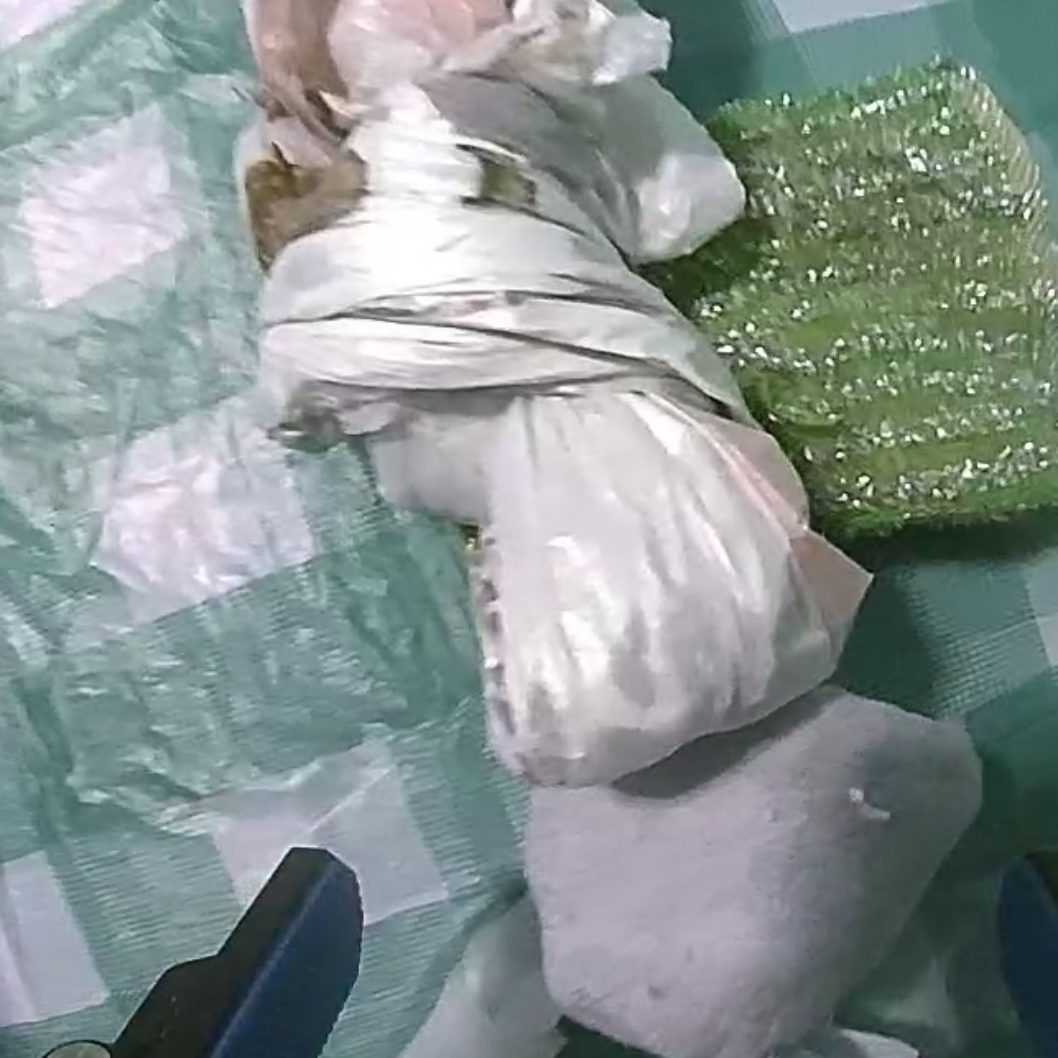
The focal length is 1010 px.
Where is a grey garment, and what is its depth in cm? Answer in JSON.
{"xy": [711, 895], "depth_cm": 11.5}
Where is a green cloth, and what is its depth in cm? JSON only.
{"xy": [886, 301], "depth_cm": 14.6}
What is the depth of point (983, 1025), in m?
0.162
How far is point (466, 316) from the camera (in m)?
0.107
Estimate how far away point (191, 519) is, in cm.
15.3
